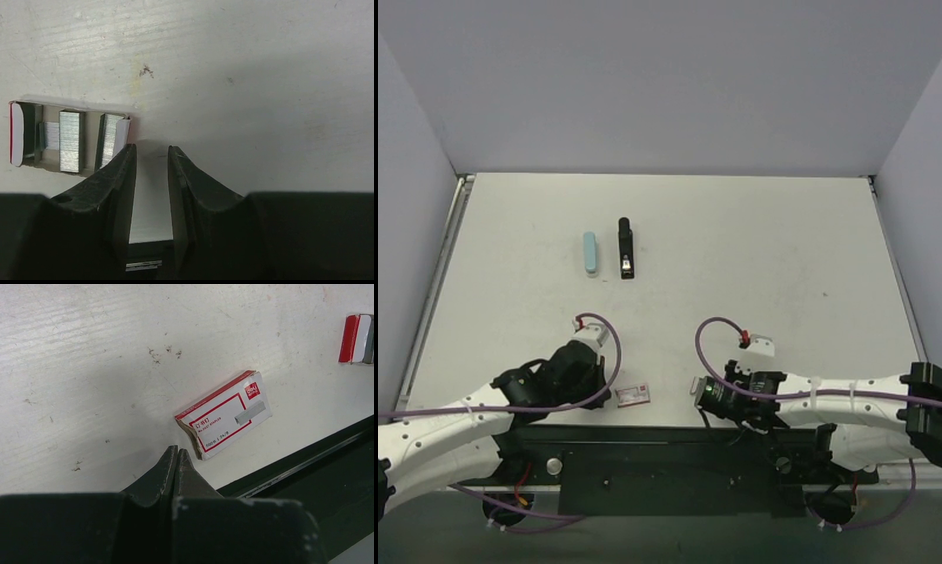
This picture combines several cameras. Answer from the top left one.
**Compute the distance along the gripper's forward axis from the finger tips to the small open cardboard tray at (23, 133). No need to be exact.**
1 centimeter or so.

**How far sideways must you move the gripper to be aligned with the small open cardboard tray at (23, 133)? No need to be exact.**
Just about 7 centimeters to the left.

